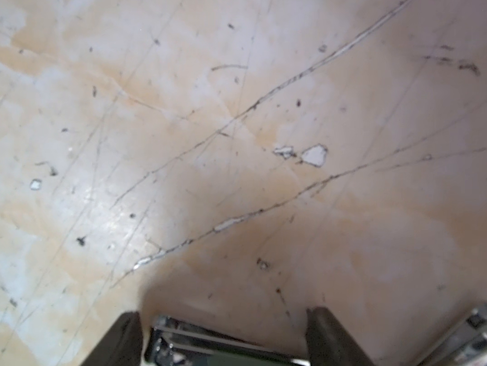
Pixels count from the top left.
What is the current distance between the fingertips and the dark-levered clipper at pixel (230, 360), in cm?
The distance separating the dark-levered clipper at pixel (230, 360) from the fingertips is 0.7 centimeters.
